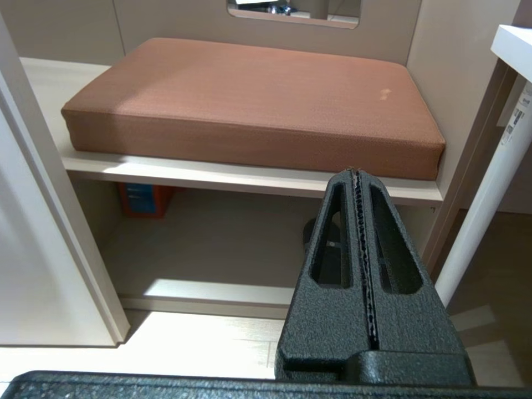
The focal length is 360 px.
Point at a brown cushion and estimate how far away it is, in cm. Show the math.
Position in the image: (251, 100)
Edges: (80, 90), (434, 121)
Span in the image = √((434 - 80)² + (121 - 90)²) = 355 px
Actual span ≈ 65.1 cm
Depth = focal length × actual span / span in the image = 360 × 65.1 / 355 = 66.0 cm
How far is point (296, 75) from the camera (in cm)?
78.5
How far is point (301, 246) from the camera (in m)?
0.978
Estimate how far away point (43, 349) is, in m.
0.776
